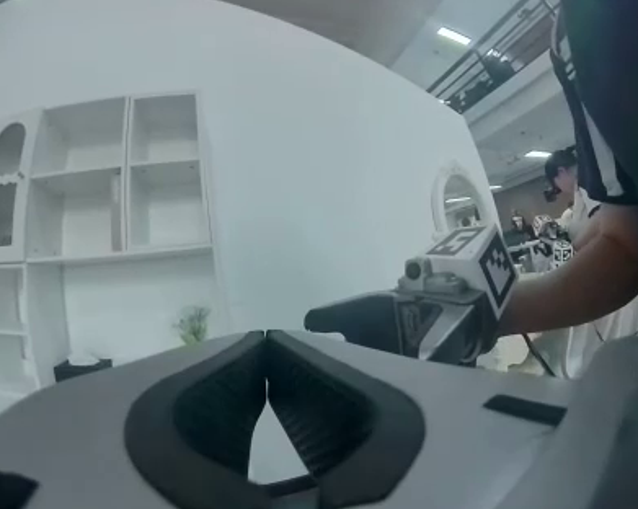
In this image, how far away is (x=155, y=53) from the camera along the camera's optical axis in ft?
2.811

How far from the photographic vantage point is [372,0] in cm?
341.9

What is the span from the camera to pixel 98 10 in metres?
0.675

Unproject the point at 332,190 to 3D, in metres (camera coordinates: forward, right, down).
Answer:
(1.200, 0.071, -0.314)

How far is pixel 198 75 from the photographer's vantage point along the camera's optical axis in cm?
95.6

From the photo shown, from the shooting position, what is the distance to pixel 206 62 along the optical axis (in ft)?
3.212

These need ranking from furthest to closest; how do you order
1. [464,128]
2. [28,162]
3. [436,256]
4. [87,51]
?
[464,128] > [87,51] > [28,162] > [436,256]

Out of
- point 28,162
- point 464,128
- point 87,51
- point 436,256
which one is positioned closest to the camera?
point 436,256

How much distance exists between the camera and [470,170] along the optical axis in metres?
1.729

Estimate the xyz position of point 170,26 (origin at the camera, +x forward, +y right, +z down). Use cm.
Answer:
(89.4, -81.1, -135.7)

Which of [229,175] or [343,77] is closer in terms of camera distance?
[229,175]

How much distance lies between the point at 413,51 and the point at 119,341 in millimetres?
7259

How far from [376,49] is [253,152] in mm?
5865

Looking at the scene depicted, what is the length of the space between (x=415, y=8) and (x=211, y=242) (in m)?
6.380

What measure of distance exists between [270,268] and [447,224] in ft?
3.629

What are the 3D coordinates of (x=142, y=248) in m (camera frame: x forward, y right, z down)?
(0.641, -0.543, -0.002)

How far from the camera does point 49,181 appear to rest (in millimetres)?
530

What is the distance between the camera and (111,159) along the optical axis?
0.778 metres

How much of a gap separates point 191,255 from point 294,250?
0.443 meters

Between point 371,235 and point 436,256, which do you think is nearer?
point 436,256

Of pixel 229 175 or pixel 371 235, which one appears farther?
pixel 371 235

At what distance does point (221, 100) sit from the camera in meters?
1.001

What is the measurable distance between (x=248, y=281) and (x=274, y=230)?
24.7 cm
